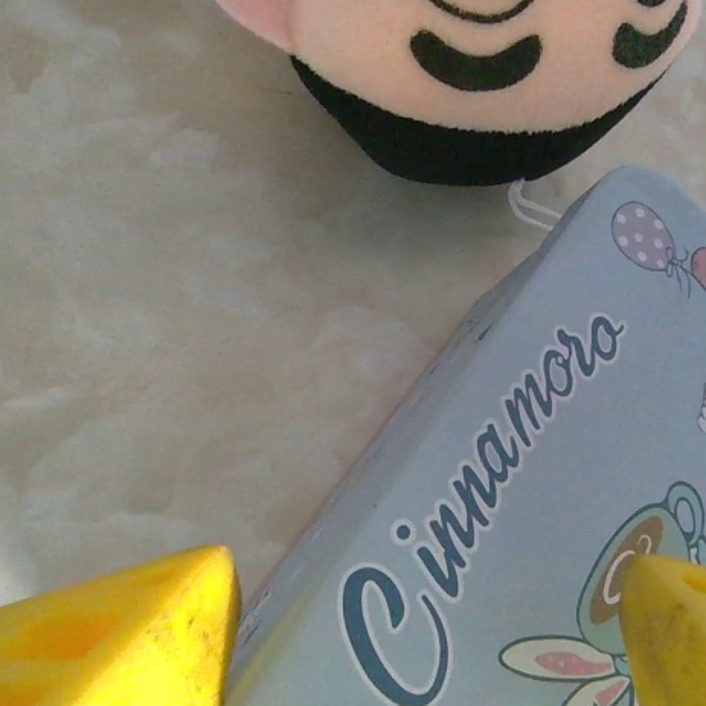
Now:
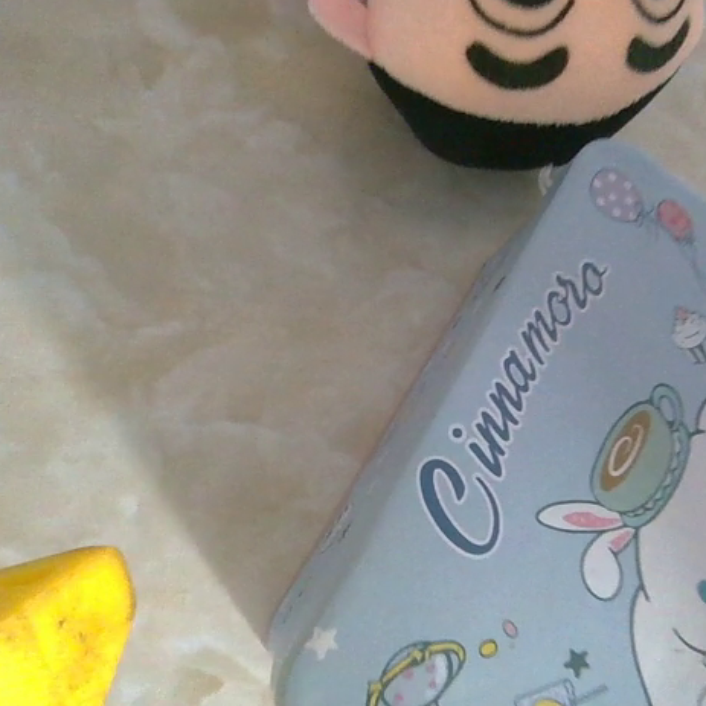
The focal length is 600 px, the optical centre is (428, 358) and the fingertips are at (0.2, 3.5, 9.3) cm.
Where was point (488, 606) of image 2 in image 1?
out of view
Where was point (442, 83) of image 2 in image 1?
[383, 82]
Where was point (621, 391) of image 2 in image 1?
[628, 488]
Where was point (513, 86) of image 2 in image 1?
[471, 85]
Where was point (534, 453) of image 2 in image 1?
[505, 567]
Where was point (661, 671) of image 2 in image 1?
out of view
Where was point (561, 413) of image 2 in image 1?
[547, 514]
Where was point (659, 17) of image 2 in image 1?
out of view
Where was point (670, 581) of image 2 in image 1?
out of view
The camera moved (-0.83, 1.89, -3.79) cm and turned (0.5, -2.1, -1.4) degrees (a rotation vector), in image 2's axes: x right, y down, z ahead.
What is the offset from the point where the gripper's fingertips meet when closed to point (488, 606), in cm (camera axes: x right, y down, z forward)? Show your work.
In image 1: out of view, so can't triangulate
Depth by eye: about 12.9 cm
Right of the camera = (x - centre x) * depth / focal length = (488 - 428) * 12.9 / 600 = 1.3 cm
Down from the camera = (y - centre y) * depth / focal length = (606 - 358) * 12.9 / 600 = 5.3 cm
From the fingertips = (right, down, depth) - fingertips = (1.3, 5.3, 12.9) - (0.2, 3.5, 9.3) = (1.1, 1.8, 3.6) cm
Is that point where the fingertips would close? no
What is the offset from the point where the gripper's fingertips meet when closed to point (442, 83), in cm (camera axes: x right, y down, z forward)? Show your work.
In image 1: (383, 82)
Lens distortion: small
With the camera's turn undone = (383, 82) rotated by (-0.5, 2.1, 1.4) degrees = (412, 88)
Parallax in x = 412 - 442 = -30 px
Pixels from centre = 412 - 428 = -16 px
Depth = (focal length * move right - pixels from centre * move ahead) / parallax = (600 * (-0.83) - (-16) * (-3.79)) / (-30) = (-498 - 60.64) / (-30) = -558.64 / (-30) = 18.6 cm
Right of the camera = (x - centre x) * depth / focal length = (442 - 428) * 18.6 / 600 = 0.4 cm
Down from the camera = (y - centre y) * depth / focal length = (83 - 358) * 18.6 / 600 = -8.5 cm
From the fingertips = (right, down, depth) - fingertips = (0.4, -8.5, 18.6) - (0.2, 3.5, 9.3) = (0.2, -12.0, 9.3) cm
Is that point where the fingertips would close? no
